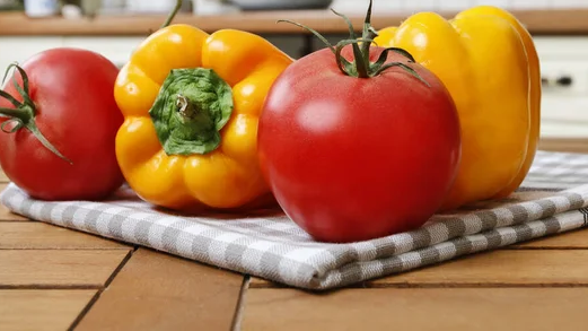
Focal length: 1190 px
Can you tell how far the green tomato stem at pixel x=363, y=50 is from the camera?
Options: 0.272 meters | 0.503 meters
0.503 meters
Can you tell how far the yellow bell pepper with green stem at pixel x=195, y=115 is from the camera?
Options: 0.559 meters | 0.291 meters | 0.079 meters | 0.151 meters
0.559 meters
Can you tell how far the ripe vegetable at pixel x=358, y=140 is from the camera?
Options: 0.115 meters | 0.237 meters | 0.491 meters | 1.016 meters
0.491 meters
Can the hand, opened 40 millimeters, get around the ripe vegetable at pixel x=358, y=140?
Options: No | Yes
No
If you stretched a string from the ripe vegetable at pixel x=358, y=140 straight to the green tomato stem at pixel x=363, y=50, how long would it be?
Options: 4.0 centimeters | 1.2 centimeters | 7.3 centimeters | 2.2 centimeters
4.0 centimeters
